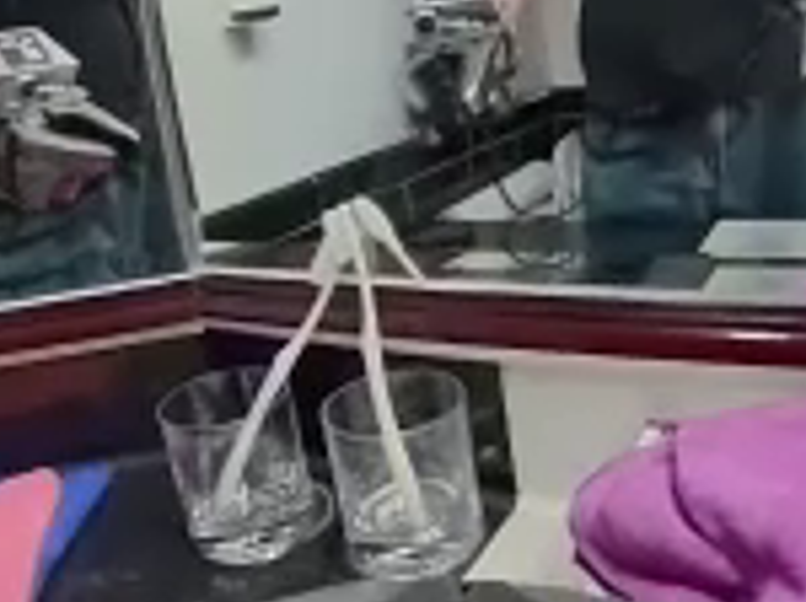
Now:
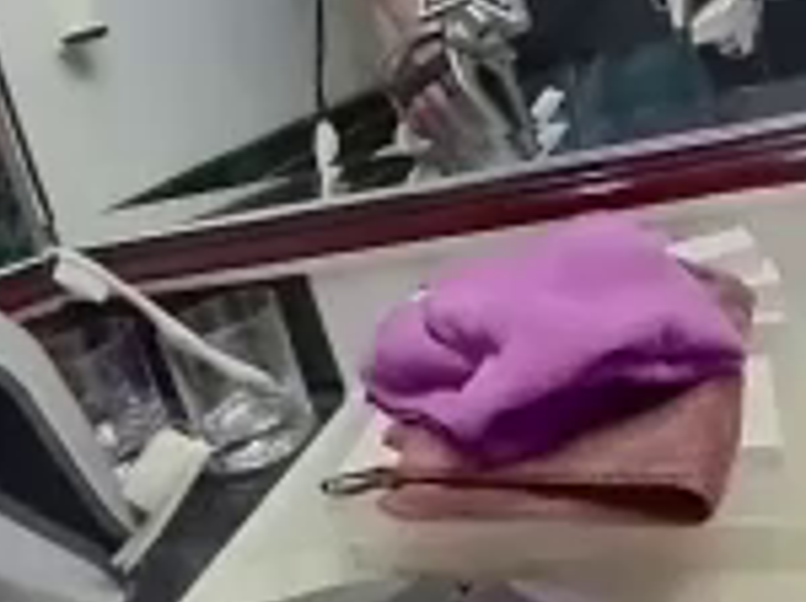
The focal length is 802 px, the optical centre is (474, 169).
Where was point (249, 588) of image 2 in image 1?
out of view
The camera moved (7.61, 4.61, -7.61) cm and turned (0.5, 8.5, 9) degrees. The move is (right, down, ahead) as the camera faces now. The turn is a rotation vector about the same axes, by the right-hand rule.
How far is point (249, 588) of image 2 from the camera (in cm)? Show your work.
In image 1: out of view, so can't triangulate
Estimated depth ≈ 35.3 cm
